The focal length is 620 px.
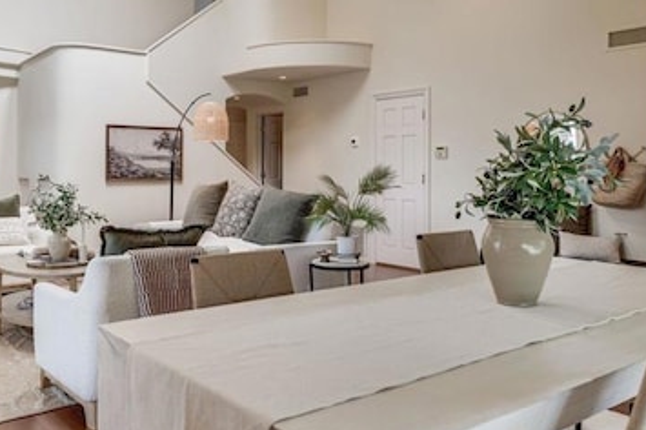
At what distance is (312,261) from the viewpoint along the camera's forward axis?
4.75 metres

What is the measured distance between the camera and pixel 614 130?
5.86 meters

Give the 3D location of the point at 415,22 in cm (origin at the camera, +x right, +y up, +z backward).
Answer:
(110, 231, -744)

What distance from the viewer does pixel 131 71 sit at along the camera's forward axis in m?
7.45

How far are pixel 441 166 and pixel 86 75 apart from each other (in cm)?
428

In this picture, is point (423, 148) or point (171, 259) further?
point (423, 148)

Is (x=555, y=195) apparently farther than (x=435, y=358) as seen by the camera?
Yes

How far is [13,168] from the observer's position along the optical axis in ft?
26.9

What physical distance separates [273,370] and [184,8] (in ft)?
30.3

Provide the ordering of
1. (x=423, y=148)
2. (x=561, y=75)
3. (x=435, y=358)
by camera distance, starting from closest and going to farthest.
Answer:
(x=435, y=358) → (x=561, y=75) → (x=423, y=148)

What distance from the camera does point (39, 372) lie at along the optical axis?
367cm

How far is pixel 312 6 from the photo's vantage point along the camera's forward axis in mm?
8436

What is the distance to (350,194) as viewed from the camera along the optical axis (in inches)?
330

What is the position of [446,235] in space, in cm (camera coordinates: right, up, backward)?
(57, -9, -300)

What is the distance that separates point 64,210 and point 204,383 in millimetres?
3607

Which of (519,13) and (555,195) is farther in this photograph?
(519,13)

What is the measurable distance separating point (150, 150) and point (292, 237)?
131 inches

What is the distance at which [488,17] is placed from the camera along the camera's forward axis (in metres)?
6.75

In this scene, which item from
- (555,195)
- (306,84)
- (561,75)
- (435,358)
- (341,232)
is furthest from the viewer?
(306,84)

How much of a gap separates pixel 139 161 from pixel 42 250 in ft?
9.52

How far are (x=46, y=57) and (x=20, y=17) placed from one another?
1.22 meters

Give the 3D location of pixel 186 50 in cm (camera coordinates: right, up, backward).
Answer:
(-180, 217, -794)

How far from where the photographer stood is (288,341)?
1.59m
